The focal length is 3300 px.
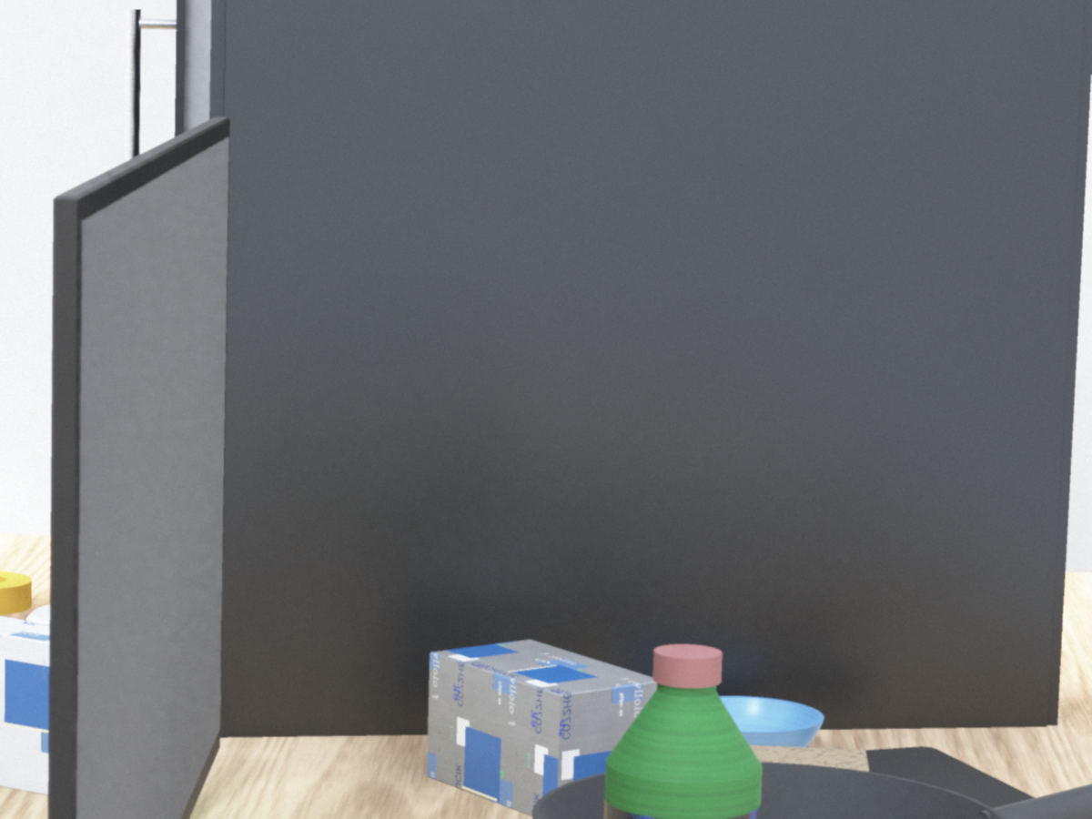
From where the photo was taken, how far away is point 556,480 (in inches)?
77.50

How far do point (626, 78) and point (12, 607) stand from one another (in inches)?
25.11

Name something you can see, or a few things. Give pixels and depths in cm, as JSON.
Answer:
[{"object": "box", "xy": [525, 718], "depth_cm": 179.7}]

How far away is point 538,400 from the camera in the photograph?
6.429 ft

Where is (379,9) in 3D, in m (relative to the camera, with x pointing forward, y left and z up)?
(1.910, 0.097, 0.232)

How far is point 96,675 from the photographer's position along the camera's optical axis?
3.815 feet

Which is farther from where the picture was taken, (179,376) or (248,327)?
(248,327)

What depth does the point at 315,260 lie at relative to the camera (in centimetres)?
192.4

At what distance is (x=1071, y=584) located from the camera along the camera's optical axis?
8.243 ft

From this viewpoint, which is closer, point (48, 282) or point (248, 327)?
point (248, 327)

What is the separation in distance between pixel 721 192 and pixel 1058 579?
12.79 inches

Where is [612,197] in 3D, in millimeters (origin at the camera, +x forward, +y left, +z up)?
(1950, -40, 126)

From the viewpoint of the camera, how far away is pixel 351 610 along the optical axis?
1.96m

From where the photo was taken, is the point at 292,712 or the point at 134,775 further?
the point at 292,712

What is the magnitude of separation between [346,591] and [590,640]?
0.496ft

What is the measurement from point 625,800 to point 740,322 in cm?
58.8

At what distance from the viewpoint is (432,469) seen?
195.4 cm

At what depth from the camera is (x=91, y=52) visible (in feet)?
22.45
